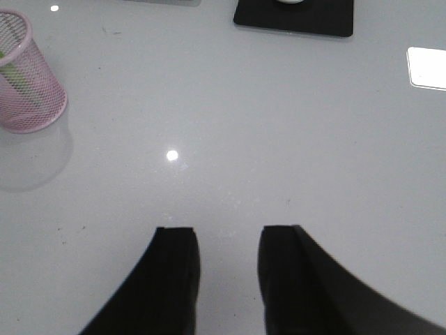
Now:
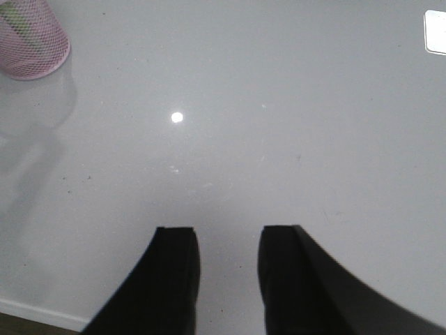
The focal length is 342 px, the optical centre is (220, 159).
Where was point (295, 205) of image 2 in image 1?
hidden
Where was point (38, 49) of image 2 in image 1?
[36, 105]
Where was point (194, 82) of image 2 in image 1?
[185, 130]
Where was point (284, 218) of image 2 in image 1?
hidden
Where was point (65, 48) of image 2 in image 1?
[62, 102]
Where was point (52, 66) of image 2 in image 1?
[49, 119]
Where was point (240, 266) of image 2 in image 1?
[234, 313]
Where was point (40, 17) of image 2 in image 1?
[38, 75]
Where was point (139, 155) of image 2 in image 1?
[132, 203]
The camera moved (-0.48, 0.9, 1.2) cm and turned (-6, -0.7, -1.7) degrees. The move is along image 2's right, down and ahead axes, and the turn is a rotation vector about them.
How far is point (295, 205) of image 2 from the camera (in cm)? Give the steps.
Same point in image 1: hidden, so can't triangulate
Estimated depth ≈ 31.2 cm
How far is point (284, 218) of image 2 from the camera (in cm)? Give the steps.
Same point in image 1: hidden, so can't triangulate
Estimated depth ≈ 30.7 cm
